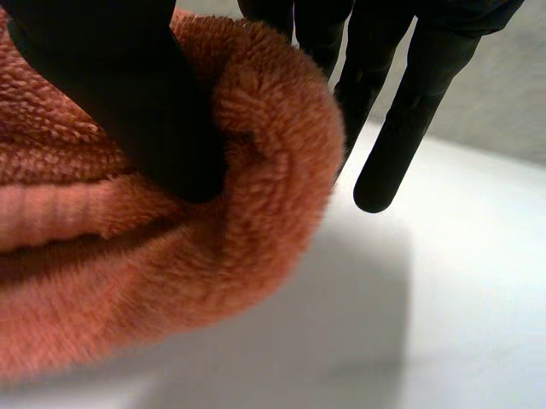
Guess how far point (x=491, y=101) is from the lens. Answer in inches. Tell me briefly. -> Point (x=491, y=101) has a depth from the camera of 19.6 in.
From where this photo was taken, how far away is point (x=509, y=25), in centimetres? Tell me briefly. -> The camera sees point (x=509, y=25) at a depth of 45.8 cm.
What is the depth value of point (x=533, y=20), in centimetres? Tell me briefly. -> Point (x=533, y=20) lies at roughly 44.7 cm from the camera.
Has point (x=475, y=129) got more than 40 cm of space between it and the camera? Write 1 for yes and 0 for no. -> 1
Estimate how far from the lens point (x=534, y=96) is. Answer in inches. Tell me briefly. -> The range from the camera to point (x=534, y=96) is 18.7 in.
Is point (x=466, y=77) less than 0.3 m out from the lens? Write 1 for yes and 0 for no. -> 0
